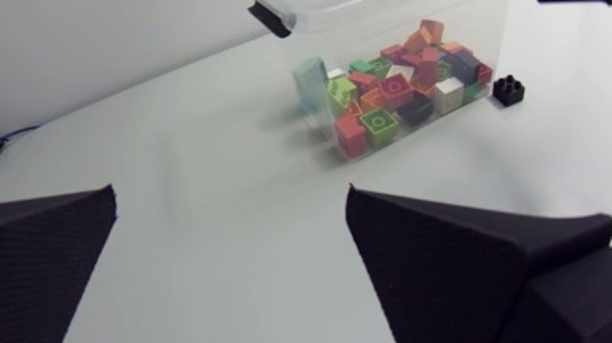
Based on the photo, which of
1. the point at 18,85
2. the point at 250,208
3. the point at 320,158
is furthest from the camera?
the point at 18,85

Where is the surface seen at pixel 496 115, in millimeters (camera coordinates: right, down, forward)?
(230, -54, 388)

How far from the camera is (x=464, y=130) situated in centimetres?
38.5

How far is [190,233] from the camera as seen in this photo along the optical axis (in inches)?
13.77

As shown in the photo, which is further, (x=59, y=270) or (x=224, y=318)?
(x=224, y=318)

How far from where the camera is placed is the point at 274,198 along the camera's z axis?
367mm

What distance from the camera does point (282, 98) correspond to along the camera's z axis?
493 millimetres

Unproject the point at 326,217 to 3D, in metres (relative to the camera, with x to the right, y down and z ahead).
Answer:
(0.020, 0.044, 0.340)

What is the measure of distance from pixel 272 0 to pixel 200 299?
271mm

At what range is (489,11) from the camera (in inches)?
12.78

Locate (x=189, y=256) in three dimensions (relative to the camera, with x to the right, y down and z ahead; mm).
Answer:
(-108, 84, 330)

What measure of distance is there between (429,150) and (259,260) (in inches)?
8.10

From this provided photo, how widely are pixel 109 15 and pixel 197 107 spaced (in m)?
0.251

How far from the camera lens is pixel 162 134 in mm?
482

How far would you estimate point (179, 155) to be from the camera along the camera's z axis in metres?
0.441

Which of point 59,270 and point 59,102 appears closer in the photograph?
point 59,270

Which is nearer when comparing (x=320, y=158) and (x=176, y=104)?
(x=320, y=158)

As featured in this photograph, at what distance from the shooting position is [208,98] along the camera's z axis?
529 mm

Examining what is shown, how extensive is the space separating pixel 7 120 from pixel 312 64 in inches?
25.75

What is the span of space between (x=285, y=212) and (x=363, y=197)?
255 mm

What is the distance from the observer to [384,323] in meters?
0.259

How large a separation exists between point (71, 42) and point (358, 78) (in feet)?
1.741

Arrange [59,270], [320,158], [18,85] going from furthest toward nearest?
[18,85]
[320,158]
[59,270]
